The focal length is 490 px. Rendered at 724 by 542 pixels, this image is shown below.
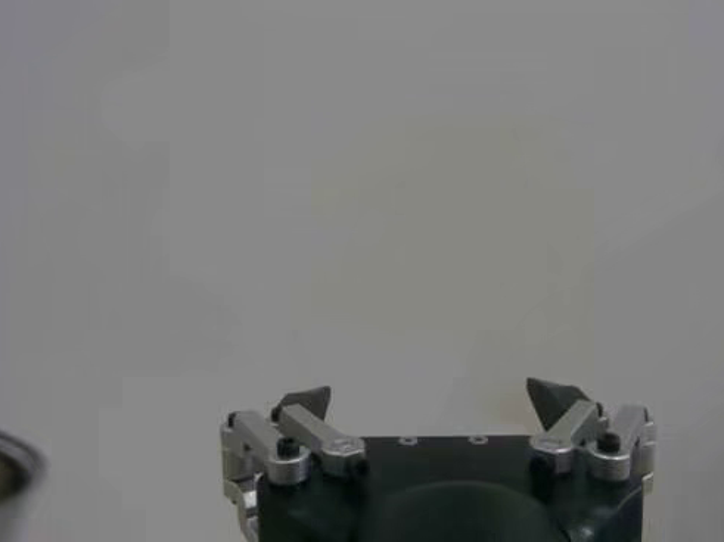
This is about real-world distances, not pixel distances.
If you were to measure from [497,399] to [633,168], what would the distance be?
1.169 ft

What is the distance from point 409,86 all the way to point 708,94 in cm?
41.0

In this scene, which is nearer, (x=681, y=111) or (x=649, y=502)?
(x=649, y=502)

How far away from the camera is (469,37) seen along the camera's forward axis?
26.07 inches

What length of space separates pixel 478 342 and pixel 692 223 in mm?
326

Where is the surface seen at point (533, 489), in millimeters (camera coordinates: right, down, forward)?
(50, 64, 135)

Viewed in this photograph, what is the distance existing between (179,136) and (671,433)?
75.7 centimetres

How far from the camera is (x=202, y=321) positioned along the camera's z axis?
64.8 cm

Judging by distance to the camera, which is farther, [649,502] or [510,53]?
[510,53]

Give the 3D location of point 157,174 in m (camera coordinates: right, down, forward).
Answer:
(-0.277, -0.131, 0.691)

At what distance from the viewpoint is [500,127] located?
644 mm

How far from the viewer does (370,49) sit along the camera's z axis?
678mm

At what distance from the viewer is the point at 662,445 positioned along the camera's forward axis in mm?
563

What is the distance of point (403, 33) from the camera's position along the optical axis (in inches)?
26.56

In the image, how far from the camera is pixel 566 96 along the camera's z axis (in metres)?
0.639

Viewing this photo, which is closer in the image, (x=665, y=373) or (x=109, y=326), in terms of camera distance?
(x=665, y=373)

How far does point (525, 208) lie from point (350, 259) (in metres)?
0.241

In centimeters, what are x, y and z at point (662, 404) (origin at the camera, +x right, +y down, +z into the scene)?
(37.7, 16.7, 57.0)

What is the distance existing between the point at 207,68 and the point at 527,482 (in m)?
0.718

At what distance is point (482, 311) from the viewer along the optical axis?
61.0 cm

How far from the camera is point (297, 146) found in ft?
2.215
